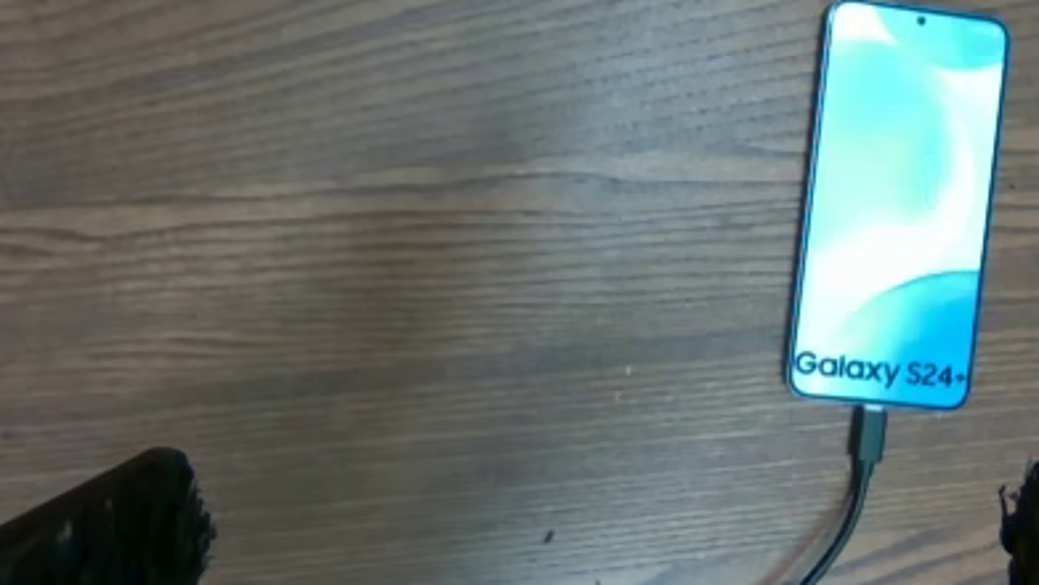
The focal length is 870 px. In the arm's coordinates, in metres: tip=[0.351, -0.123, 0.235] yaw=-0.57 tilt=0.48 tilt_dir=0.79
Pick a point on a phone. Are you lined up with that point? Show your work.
Phone: at (915, 59)
Going straight down, the gripper lands at: (551, 291)
Offset right in the picture ~ 0.141 m
Offset up in the picture ~ 0.093 m
Picture right, in the arm's axes = (cos(yaw), sin(yaw)) = (cos(-0.57), sin(-0.57)) = (0.842, -0.540)
Picture up, in the arm's axes = (-sin(yaw), cos(yaw)) = (0.540, 0.842)
Move = offset right * picture right + offset up * picture up = 0.141 * (0.842, -0.540) + 0.093 * (0.540, 0.842) = (0.169, 0.002) m
Goal = tip + move = (0.351, -0.123) + (0.169, 0.002) = (0.520, -0.121) m
Distance to move = sqrt(0.169**2 + 0.002**2) = 0.169 m
Lined up (within 0.02 m)? 0.169 >= 0.02, so no
